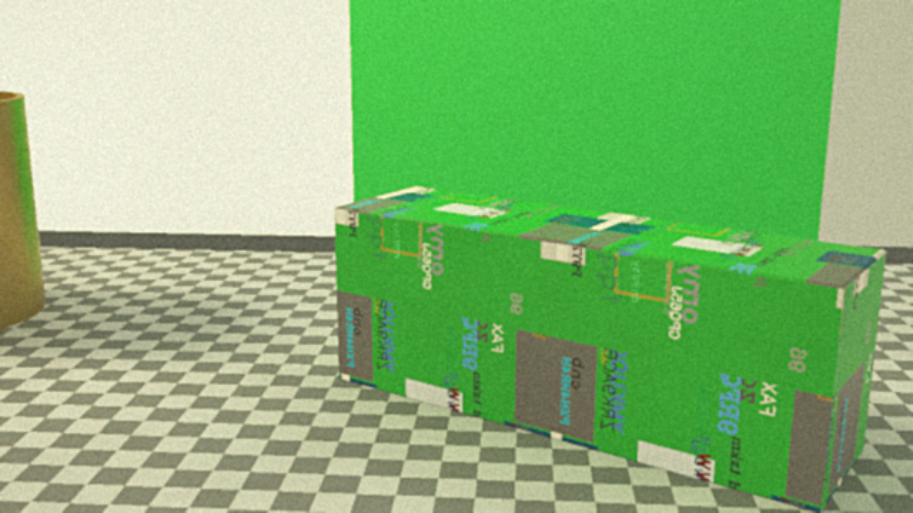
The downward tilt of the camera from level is 15 degrees.
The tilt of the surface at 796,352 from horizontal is 90 degrees.
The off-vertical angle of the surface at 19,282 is 0 degrees.
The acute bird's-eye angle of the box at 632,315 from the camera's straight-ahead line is 55 degrees.
